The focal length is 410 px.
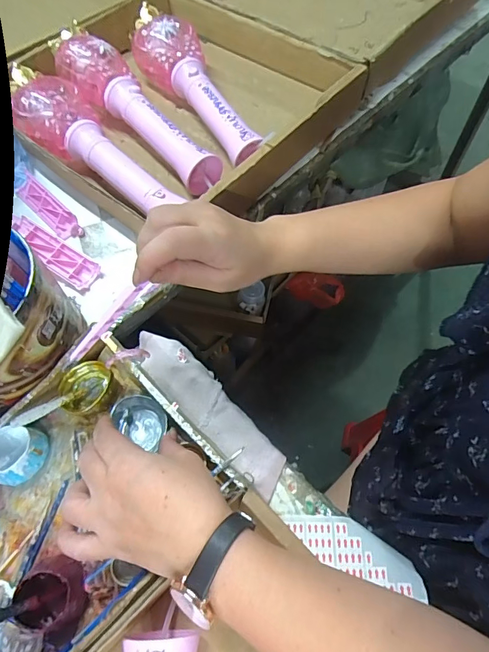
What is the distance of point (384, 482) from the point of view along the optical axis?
1.496ft

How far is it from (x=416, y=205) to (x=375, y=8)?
528 millimetres

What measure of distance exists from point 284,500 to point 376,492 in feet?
0.56

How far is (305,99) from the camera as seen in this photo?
0.56 m

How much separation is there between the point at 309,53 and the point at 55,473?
57.9cm

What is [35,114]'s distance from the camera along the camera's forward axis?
48.2 centimetres

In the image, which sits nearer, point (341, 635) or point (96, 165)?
point (341, 635)

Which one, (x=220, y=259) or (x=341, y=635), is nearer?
(x=341, y=635)

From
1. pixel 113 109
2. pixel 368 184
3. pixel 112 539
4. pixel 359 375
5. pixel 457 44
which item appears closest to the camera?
pixel 112 539

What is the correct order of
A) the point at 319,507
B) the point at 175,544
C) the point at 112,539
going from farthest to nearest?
1. the point at 319,507
2. the point at 112,539
3. the point at 175,544

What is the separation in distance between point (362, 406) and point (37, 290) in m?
0.96

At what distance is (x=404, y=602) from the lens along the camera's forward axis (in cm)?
23.3

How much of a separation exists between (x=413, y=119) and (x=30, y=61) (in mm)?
895

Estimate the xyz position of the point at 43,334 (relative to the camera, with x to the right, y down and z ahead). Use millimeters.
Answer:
(-163, 7, 332)

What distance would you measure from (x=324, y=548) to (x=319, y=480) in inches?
28.10

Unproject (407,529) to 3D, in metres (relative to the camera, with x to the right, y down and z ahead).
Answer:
(0.135, 0.169, 0.342)

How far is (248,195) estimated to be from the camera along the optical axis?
46.3 centimetres

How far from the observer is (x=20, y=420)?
13.05 inches

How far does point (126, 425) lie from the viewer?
1.171 feet

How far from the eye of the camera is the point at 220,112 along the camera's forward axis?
0.49 m

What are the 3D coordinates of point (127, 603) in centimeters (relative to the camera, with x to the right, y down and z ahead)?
(-7.6, 18.2, 26.9)

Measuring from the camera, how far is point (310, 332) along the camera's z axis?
3.860 feet

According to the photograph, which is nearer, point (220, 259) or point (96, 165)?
point (220, 259)
